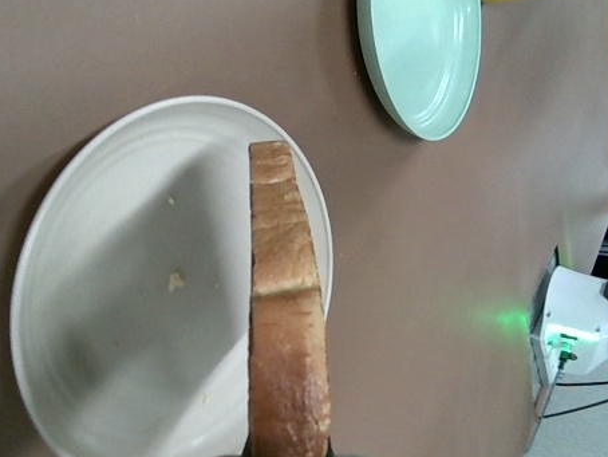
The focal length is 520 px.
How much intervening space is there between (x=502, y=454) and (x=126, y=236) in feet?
2.52

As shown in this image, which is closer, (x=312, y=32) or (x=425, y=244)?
(x=312, y=32)

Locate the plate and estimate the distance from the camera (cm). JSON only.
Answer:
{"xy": [119, 312], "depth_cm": 24.6}

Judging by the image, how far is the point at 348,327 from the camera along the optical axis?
0.42 m

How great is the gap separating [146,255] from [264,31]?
0.16m

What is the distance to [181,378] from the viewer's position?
0.28 metres

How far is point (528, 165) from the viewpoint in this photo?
30.14 inches

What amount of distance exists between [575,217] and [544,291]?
238 mm

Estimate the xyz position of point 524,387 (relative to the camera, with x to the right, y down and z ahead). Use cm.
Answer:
(37.7, 27.2, 86.4)

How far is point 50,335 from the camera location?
21.9 cm

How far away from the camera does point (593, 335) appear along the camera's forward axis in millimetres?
814

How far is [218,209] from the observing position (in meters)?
0.29

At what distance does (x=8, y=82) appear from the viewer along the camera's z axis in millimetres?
214

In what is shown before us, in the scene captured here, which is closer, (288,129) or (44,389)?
(44,389)

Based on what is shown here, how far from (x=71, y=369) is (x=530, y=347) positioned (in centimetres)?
82.4

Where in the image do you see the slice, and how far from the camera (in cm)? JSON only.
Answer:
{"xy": [288, 327], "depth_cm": 11.2}

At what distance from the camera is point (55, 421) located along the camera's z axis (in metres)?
0.22

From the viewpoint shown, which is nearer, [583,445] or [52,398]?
[52,398]

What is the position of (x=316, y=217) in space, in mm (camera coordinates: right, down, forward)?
(8, -7, 328)
